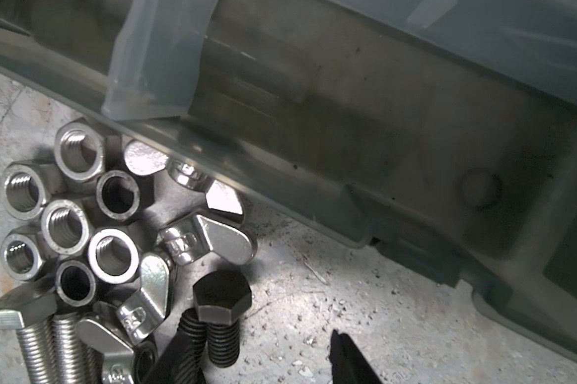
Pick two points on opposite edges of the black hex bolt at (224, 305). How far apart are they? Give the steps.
Real size ≈ 3.7 cm
Endpoints: (218, 271), (235, 361)
Apparent size = sqrt((235 - 218)^2 + (361 - 271)^2) = 92 px
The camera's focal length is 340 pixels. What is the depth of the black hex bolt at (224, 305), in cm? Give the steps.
Depth = focal length * real size / apparent size = 340 * 3.7 / 92 = 13.7 cm
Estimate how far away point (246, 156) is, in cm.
13.5
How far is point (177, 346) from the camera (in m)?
0.084
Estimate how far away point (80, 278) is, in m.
0.150
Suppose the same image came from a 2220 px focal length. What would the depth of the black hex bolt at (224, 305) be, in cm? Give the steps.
Depth = focal length * real size / apparent size = 2220 * 3.7 / 92 = 89.3 cm
